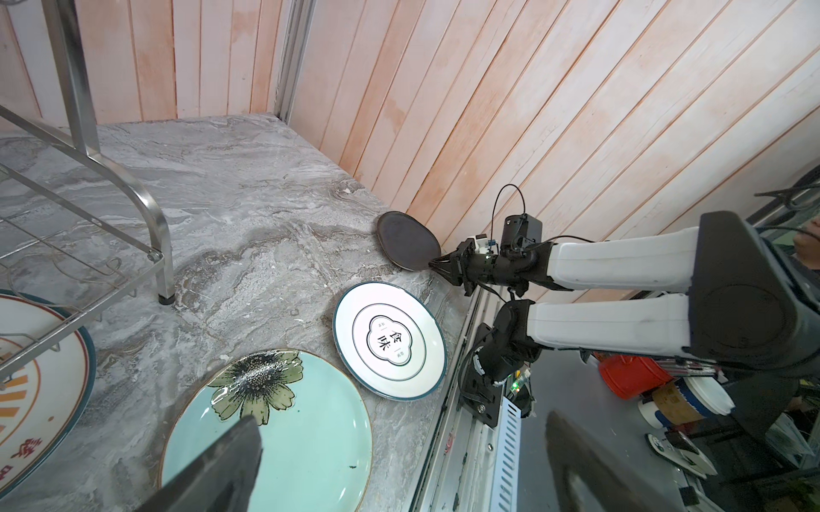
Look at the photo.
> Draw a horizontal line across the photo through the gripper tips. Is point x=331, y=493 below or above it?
Point x=331, y=493 appears below the gripper tips in the photo.
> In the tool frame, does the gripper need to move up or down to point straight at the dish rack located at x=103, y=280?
Shift down.
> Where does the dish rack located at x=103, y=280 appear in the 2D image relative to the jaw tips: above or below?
The dish rack located at x=103, y=280 appears above the jaw tips in the 2D image.
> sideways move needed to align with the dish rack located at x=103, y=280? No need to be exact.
Approximately 35 cm left.
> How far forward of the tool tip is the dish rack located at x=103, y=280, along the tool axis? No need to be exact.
It's 23 cm.
